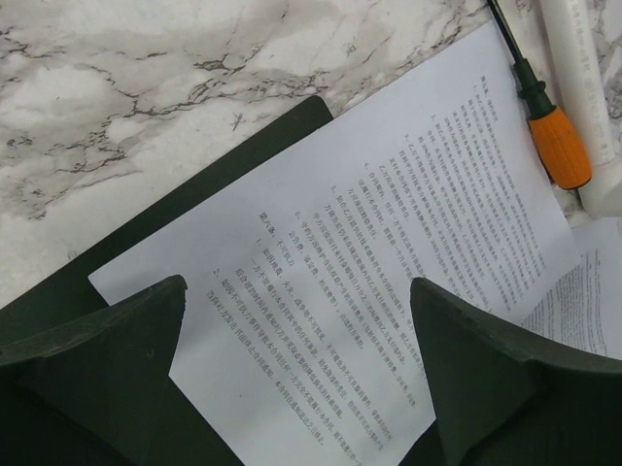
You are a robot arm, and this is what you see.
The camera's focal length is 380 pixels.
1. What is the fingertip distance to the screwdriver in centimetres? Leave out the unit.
24.2
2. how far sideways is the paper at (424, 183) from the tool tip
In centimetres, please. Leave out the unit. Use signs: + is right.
+7.8
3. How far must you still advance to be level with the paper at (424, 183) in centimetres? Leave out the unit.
10.4
